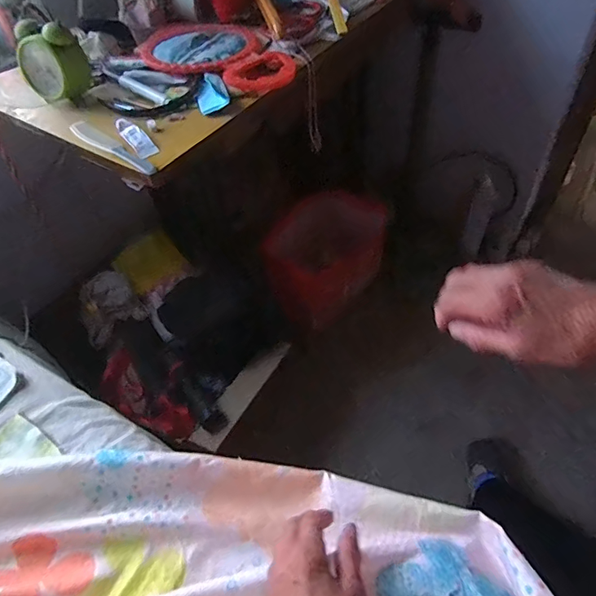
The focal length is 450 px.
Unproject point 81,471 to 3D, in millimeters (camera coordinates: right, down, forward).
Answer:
(-232, 186, 494)

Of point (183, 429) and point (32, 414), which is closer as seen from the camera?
point (32, 414)

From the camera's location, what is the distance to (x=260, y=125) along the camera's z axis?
3.504ft

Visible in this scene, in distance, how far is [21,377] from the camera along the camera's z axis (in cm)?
59.0

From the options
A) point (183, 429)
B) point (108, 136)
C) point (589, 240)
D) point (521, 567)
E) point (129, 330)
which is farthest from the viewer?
point (589, 240)

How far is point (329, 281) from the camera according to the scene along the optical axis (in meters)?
1.103

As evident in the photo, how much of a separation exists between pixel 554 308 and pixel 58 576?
518mm

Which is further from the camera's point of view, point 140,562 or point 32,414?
point 32,414

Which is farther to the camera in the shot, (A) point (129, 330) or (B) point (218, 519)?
(A) point (129, 330)

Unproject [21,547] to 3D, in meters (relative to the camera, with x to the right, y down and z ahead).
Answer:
(-0.283, 0.255, 0.474)

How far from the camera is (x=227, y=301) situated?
1044 millimetres

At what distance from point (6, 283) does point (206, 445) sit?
49.8 cm

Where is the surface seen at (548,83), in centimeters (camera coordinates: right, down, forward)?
(58.3, -50.1, 104.7)

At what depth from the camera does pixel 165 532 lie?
48.5 cm

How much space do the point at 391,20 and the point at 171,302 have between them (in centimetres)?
82.2

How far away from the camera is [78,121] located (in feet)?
1.936

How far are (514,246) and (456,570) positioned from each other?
1.146 metres

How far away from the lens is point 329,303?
109.3cm

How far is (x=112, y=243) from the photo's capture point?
98.3 centimetres

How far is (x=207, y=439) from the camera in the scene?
2.792ft

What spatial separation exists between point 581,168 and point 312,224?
3.043ft

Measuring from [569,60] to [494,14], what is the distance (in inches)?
7.79

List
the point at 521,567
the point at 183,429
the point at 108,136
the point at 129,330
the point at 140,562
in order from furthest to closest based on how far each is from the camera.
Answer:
the point at 129,330
the point at 183,429
the point at 108,136
the point at 140,562
the point at 521,567
